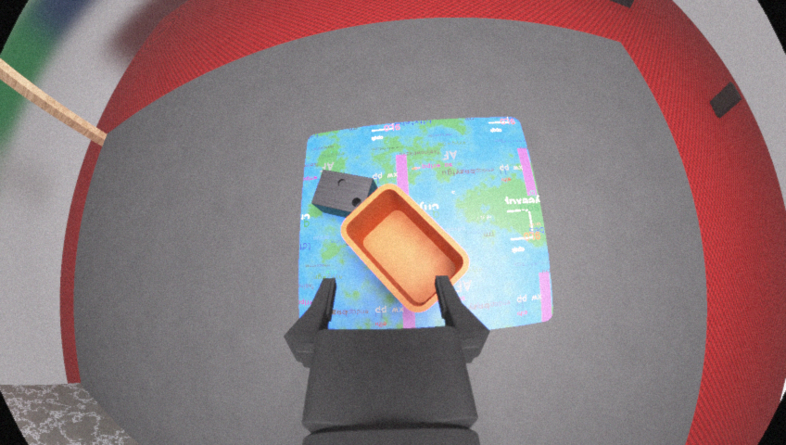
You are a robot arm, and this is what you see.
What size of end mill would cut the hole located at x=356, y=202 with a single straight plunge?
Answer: ~1.2 cm
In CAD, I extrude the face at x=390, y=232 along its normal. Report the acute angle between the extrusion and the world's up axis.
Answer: ~0 deg
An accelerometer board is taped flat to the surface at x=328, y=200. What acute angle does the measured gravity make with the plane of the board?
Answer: ~89 deg
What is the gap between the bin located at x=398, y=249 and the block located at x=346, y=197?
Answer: ~0.5 cm
